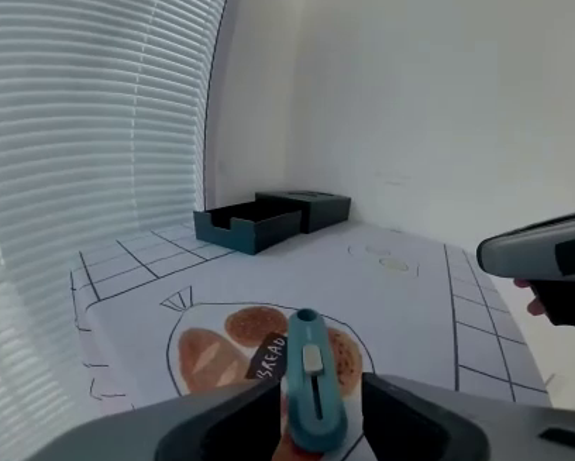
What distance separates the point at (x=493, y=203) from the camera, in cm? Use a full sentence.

The range from the camera to the point at (x=493, y=203) is 38.5 centimetres.

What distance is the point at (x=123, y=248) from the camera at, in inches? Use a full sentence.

Along the camera's viewing axis, the point at (x=123, y=248) is 12.2 inches out.

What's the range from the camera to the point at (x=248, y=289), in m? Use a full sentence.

The point at (x=248, y=289) is at a depth of 0.215 metres.

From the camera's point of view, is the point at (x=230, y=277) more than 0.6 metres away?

no

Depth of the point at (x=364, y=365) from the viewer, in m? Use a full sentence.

From the lens, the point at (x=364, y=365) is about 0.119 metres away.

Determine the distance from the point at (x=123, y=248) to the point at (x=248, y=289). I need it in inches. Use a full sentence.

The segment joining the point at (x=123, y=248) and the point at (x=248, y=289) has a length of 9.8 inches.

